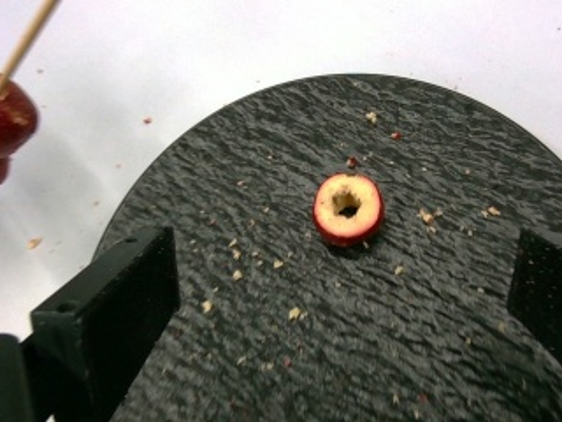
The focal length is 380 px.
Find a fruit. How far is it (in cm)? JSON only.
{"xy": [348, 203], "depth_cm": 15.6}
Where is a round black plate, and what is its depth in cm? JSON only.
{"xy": [406, 347], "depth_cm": 14.4}
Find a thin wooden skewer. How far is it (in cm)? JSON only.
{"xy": [0, 87], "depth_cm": 12.8}
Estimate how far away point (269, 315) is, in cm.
15.9
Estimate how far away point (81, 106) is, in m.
0.242
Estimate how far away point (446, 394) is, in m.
0.134
